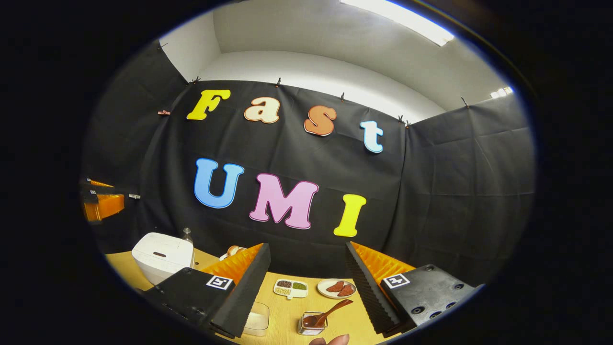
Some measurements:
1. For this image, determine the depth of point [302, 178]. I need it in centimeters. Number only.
87
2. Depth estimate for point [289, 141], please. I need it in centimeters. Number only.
89
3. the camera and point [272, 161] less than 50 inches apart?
Yep
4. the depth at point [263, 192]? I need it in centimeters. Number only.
83
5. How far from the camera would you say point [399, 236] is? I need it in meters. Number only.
0.82
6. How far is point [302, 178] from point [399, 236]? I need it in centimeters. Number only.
79
